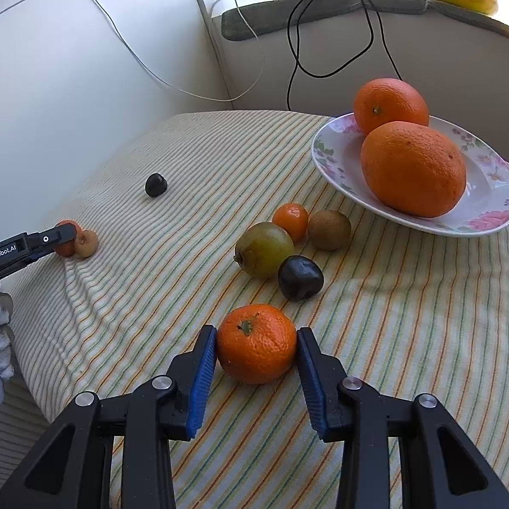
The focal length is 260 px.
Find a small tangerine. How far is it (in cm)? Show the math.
Position in the image: (290, 220)
Edges: (279, 207), (306, 231)
Size in the image = √((306 − 279)² + (231 − 207)²) = 36 px
Physical size ≈ 2.3 cm
Depth = focal length × physical size / size in the image = 260 × 2.3 / 36 = 16.6 cm
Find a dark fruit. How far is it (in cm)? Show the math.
Position in the image: (300, 278)
Edges: (292, 255), (307, 299)
Size in the image = √((307 − 292)² + (299 − 255)²) = 46 px
Physical size ≈ 2.5 cm
Depth = focal length × physical size / size in the image = 260 × 2.5 / 46 = 14.1 cm
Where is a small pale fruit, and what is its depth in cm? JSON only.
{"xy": [87, 243], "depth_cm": 21.3}
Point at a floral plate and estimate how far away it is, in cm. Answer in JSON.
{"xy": [336, 161], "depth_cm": 18.1}
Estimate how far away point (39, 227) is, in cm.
31.4
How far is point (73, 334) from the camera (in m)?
0.161
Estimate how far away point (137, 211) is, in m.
0.245
